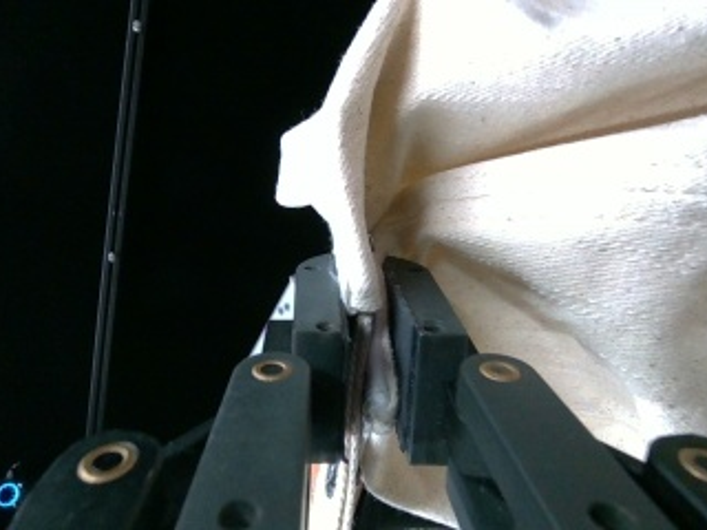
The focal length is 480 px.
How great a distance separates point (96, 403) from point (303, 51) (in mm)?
1021

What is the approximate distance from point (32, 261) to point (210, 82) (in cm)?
58.8

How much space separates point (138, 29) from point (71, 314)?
2.209 ft

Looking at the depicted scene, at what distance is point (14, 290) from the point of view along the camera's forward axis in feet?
3.406

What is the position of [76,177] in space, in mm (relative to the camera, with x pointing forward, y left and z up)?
(1040, 628, 198)

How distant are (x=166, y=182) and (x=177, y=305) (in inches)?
12.32

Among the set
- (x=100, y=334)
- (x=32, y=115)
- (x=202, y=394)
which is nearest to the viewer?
(x=32, y=115)

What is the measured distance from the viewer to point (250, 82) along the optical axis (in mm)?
1168

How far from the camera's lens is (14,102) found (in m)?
0.967

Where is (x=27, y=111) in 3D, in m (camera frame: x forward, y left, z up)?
(0.980, 0.704, 0.332)

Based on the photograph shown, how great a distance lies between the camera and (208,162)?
1.161m

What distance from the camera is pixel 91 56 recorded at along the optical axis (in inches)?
39.59

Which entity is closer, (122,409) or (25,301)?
(25,301)

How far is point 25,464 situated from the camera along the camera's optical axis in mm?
1130

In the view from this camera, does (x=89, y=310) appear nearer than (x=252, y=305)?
Yes

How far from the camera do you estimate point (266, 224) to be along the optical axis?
1.258 meters

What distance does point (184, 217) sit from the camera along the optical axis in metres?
1.160
